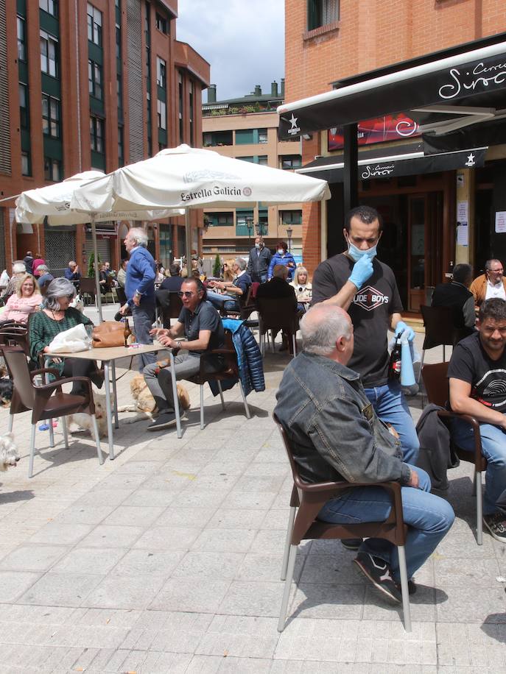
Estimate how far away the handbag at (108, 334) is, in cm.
616.8
